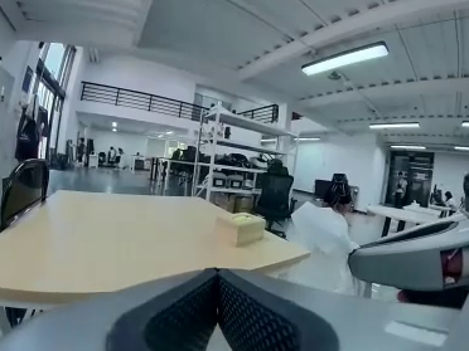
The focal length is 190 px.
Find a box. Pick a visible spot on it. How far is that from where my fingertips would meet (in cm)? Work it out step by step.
Where the fingertips would meet: at (230, 267), depth ≈ 11.0 cm
Box: at (243, 229), depth ≈ 62.2 cm
Forward = object depth − fingertip depth = 62.2 − 11.0 = 51.2 cm
Right of the fingertips ≈ 8.0 cm
Down from the fingertips ≈ 11.3 cm
Straight-line distance = √(forward² + right² + down²) = √(51.2² + 8.0² + 11.3²) = 53.0 cm
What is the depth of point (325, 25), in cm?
169.7
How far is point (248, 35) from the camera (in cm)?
218.7
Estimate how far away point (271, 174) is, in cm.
276.7
